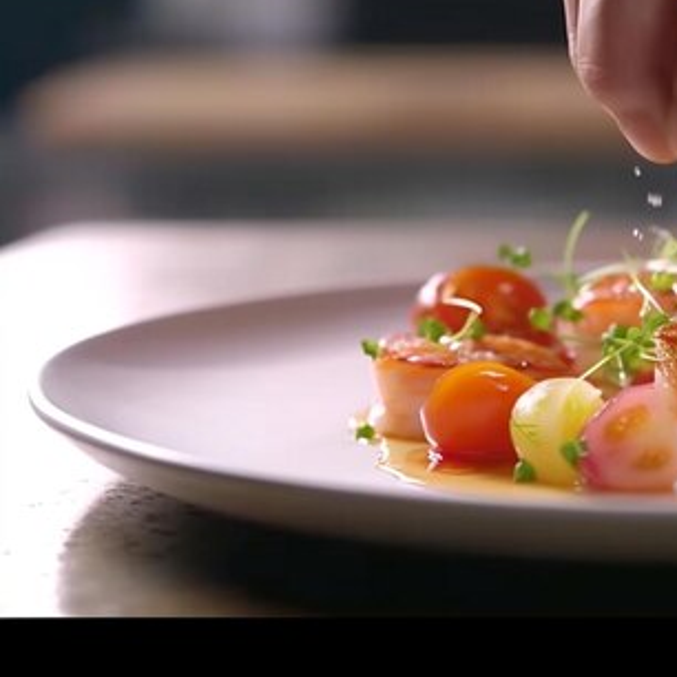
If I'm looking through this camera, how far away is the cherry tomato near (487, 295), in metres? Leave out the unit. 0.727
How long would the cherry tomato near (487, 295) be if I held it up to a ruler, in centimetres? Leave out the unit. 2.9
